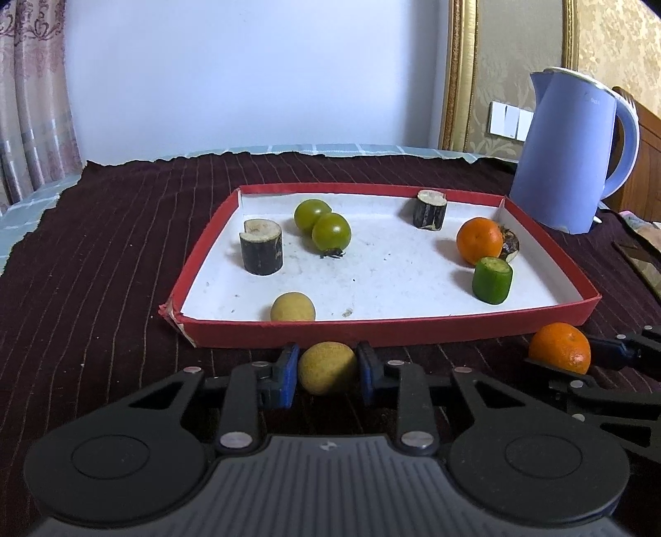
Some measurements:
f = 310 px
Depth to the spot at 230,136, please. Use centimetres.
81.5 cm

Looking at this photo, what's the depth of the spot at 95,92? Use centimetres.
67.2 cm

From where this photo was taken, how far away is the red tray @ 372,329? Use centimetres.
16.8 cm

